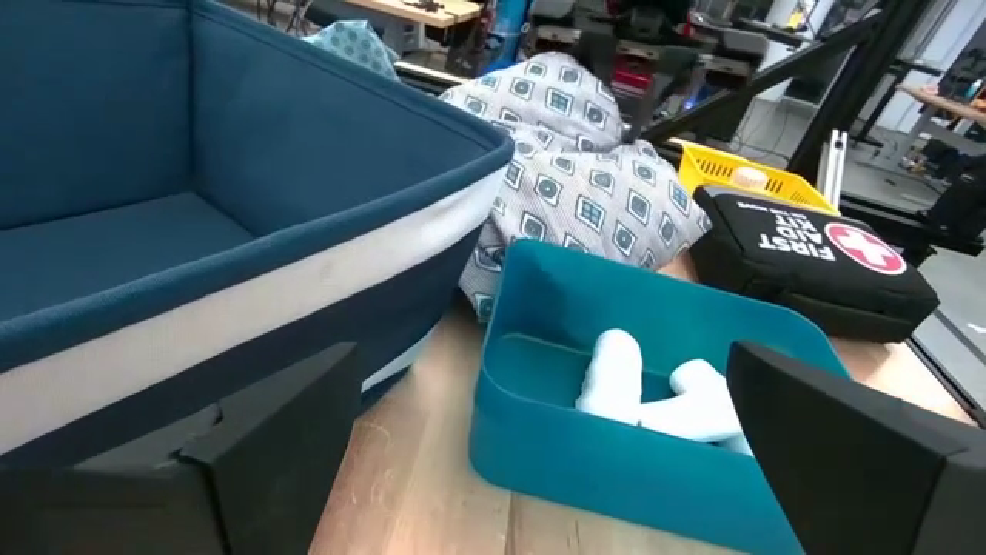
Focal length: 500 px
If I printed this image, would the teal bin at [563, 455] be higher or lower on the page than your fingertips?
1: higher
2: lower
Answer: 2: lower
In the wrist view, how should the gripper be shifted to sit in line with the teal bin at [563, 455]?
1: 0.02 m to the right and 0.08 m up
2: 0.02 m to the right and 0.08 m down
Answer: 2: 0.02 m to the right and 0.08 m down
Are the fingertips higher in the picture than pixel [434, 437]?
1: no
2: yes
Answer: 2: yes
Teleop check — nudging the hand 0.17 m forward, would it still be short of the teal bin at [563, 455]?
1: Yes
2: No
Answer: 2: No
